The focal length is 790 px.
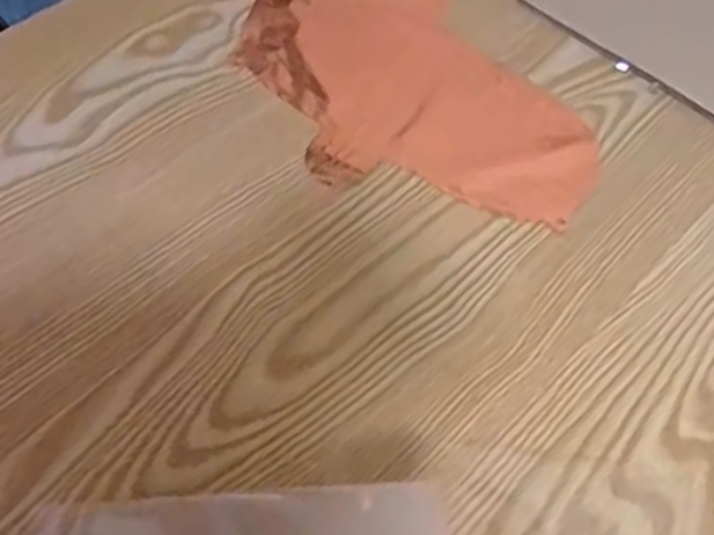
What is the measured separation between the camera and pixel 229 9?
0.546 m

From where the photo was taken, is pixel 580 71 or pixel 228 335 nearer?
pixel 228 335

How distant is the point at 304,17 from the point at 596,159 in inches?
8.77

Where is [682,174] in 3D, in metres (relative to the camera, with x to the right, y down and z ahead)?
(0.208, -0.061, 0.533)

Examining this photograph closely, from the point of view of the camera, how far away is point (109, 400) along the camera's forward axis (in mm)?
396

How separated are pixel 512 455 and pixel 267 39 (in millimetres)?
314

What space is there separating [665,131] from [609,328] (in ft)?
0.540

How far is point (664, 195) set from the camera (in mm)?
522

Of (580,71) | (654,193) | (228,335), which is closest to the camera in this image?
(228,335)

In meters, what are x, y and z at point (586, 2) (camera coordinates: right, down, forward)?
(0.171, -0.201, 0.611)

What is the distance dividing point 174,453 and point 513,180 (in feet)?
0.874

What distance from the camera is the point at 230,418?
401 millimetres

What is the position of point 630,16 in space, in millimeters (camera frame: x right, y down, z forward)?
(205, -191, 616)

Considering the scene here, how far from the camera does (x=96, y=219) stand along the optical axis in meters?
0.448

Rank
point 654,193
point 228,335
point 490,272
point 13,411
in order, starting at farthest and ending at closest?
1. point 654,193
2. point 490,272
3. point 228,335
4. point 13,411

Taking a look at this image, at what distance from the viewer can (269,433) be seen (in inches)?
15.80

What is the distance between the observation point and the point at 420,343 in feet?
1.456

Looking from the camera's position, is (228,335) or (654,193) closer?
(228,335)

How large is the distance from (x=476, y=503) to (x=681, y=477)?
10.9 centimetres

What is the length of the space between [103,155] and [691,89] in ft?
1.355

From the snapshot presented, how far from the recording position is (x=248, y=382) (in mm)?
413

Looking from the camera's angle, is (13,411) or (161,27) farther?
(161,27)

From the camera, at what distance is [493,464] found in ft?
1.361
